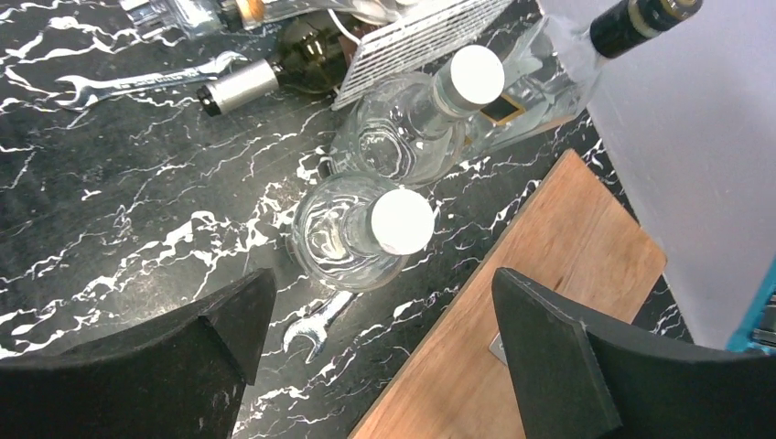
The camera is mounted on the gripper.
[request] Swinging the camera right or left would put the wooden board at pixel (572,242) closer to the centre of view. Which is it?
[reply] right
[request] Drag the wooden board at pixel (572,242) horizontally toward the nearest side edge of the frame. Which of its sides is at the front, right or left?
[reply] right
